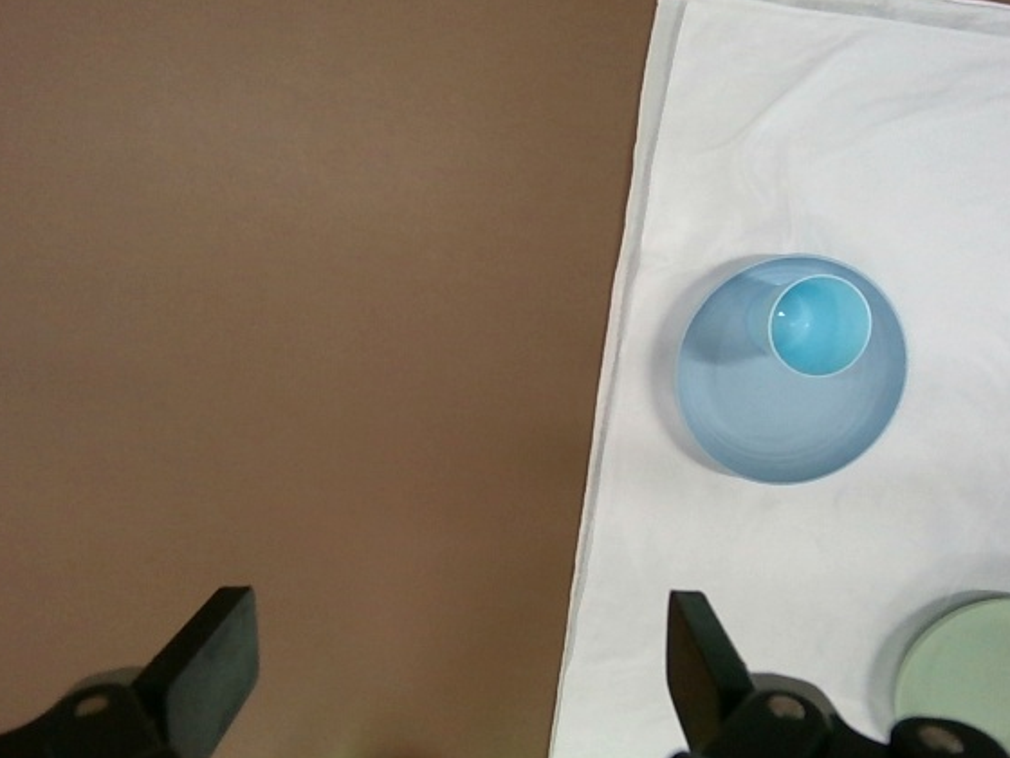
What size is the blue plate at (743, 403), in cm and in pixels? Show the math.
True size: about 20.2 cm
Opposite edges: (737, 476), (843, 264)
Size in pixels = sqrt((843 - 737)^2 + (476 - 264)^2) = 237 px
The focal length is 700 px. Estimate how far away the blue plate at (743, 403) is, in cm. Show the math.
Distance = focal length * true size / size in pixels = 700 * 20.2 / 237 = 59.7 cm
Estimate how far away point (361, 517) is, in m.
0.638
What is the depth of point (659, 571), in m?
0.646
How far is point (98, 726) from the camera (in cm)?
10.1
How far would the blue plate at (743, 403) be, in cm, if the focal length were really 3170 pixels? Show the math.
Distance = focal length * true size / size in pixels = 3170 * 20.2 / 237 = 270.2 cm
